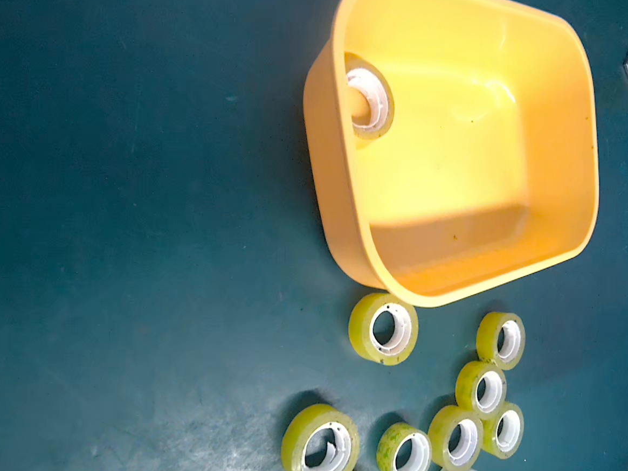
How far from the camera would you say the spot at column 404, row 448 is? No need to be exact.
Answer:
26cm.
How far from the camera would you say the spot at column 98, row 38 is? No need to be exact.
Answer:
20cm.
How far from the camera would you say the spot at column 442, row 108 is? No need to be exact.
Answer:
28cm.
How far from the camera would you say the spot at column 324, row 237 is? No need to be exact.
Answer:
24cm.
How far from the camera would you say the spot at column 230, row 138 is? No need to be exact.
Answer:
22cm.
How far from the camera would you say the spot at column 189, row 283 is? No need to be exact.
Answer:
20cm.
